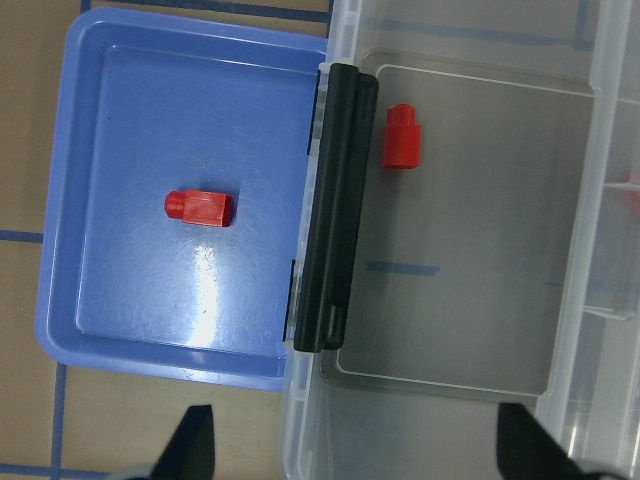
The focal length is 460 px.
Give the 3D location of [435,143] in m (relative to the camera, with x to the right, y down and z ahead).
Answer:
(0.110, -0.095, 0.457)

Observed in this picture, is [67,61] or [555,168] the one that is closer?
[67,61]

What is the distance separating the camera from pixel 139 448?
464 millimetres

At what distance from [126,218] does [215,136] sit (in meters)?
0.119

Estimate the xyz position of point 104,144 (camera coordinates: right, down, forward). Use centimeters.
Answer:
(-21.4, -9.3, 45.1)

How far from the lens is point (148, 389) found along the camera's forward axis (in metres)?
0.462

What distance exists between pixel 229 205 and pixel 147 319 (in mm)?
142

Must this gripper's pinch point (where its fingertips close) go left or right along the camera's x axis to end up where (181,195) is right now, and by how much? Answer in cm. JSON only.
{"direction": "left", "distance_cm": 14.5}

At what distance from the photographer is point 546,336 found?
1.541 feet

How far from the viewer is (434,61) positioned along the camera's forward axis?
1.489 ft

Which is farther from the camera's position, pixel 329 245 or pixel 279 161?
pixel 279 161

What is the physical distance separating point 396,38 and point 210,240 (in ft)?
0.883

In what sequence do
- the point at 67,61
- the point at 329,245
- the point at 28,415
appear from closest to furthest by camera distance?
the point at 329,245
the point at 67,61
the point at 28,415

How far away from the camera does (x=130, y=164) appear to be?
17.80 inches

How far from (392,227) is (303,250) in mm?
183

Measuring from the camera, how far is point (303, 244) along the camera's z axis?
0.297 m

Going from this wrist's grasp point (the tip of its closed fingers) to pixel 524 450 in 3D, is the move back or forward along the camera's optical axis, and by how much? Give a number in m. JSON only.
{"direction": "back", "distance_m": 0.034}

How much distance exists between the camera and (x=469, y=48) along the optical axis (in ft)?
1.491

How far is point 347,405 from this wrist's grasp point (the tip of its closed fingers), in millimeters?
325

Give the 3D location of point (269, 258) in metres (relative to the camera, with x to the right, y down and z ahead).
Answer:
(-0.054, 0.019, 0.460)

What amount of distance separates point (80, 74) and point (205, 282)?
226mm

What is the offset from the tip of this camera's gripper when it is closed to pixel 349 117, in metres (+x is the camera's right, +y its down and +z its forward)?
(0.004, -0.134, 0.126)

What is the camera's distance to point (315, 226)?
0.941ft

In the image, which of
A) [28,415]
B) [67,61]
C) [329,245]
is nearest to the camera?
[329,245]

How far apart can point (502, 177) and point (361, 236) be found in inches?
6.00

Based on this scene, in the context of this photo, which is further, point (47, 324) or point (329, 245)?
point (47, 324)

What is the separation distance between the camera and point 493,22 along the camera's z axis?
1.489 feet
